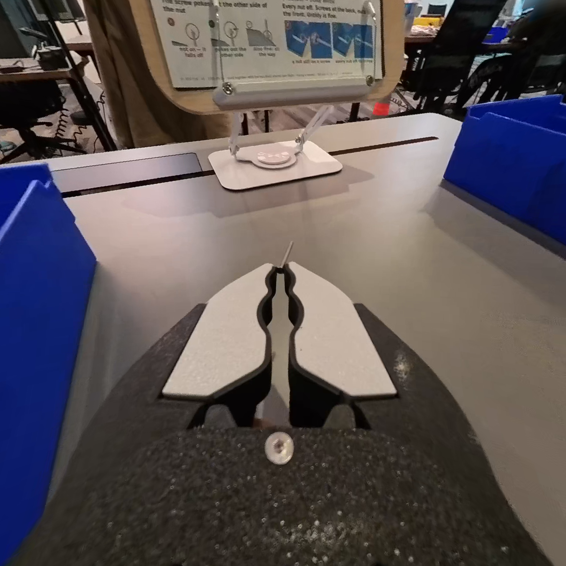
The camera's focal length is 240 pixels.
Which is nearest the camera out of the spot at (444,192) and the spot at (495,82)? The spot at (444,192)
Is the spot at (470,410) nearer to the point the photo was taken from than the spot at (102,127)? Yes or no? Yes
What's the camera depth reading for the spot at (513,436), in centimetres? 16.3 cm
Depth estimate for the spot at (538,163), please. Report lengths in centimetres. 29.2 cm
Distance, the spot at (538,163) to the spot at (344,388), in centimetres? 41.4 cm
The spot at (344,388): more than 10 cm from the lens or not? Yes or no? No
Give an estimate of the distance between the spot at (444,192) and the spot at (495,82). Report lengths in centimetres. 385.8 cm
